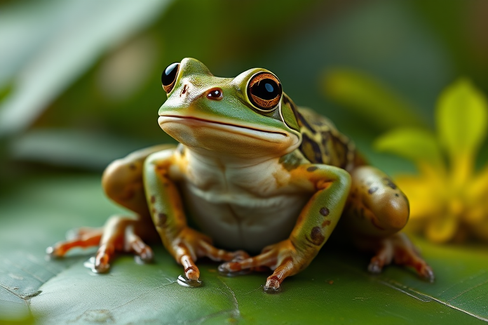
What's the depth of the spot at (117, 237) in this frame, in metres?
=> 0.141
farther from camera: the spot at (419, 219) or the spot at (272, 126)?
=> spot at (419, 219)
Compute the depth of the frog at pixel (247, 185) in camera coordinates. Give it in metres.
=> 0.130
